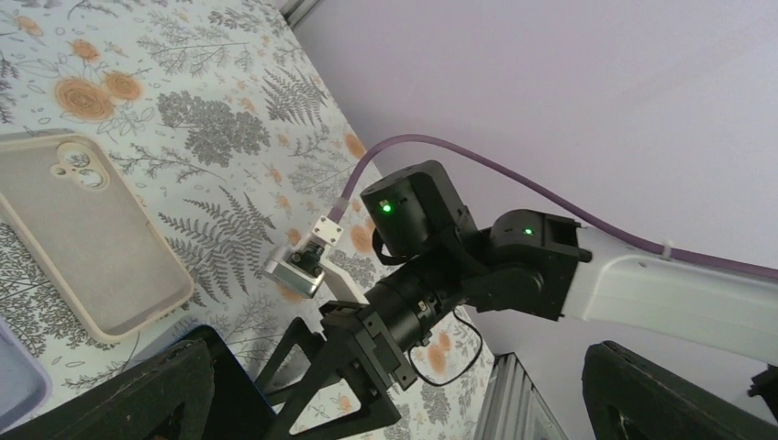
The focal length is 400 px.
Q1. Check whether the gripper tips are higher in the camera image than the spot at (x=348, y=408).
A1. Yes.

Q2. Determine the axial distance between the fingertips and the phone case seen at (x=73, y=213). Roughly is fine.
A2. 7 in more.

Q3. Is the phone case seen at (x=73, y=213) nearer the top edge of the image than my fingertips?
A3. Yes.

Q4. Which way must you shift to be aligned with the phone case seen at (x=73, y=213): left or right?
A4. I'm going with left.

